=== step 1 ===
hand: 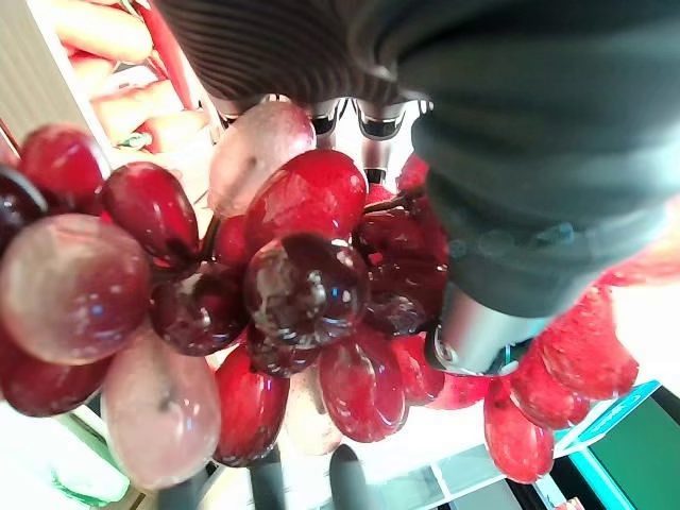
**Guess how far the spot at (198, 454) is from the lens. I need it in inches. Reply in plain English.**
The distance between the lens and the spot at (198, 454) is 3.5 inches.

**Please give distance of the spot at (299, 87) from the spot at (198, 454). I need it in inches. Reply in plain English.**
The estimated distance from the spot at (198, 454) to the spot at (299, 87) is 4.0 inches.

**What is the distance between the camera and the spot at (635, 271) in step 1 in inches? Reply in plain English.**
The spot at (635, 271) in step 1 has a depth from the camera of 3.7 inches.

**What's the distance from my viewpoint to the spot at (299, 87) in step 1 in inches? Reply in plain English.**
The spot at (299, 87) in step 1 is at a depth of 3.5 inches.

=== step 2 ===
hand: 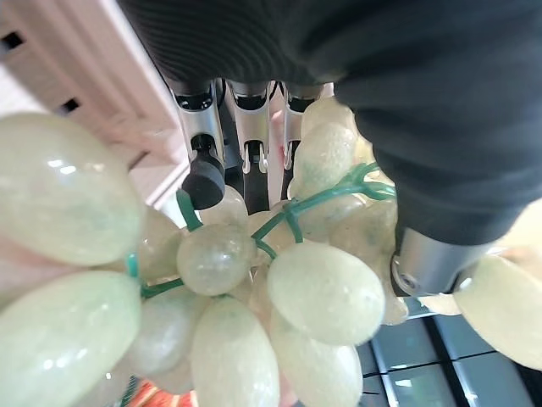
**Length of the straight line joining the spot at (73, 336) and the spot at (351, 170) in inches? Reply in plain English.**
Measured point to point, the spot at (73, 336) and the spot at (351, 170) are 3.9 inches apart.

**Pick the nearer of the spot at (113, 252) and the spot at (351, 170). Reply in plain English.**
In the comparison between the spot at (113, 252) and the spot at (351, 170), the closer to the camera is the spot at (113, 252).

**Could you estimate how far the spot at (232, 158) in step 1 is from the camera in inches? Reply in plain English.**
The camera sees the spot at (232, 158) in step 1 at a depth of 3.8 inches.

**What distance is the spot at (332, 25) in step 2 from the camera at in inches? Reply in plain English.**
The distance from the camera to the spot at (332, 25) in step 2 comes out to 1.8 inches.

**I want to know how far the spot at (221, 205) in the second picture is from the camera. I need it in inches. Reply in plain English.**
The z-distance from the camera to the spot at (221, 205) in the second picture is 4.2 inches.

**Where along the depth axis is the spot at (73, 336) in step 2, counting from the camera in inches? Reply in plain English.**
The distance from the camera to the spot at (73, 336) in step 2 comes out to 2.6 inches.

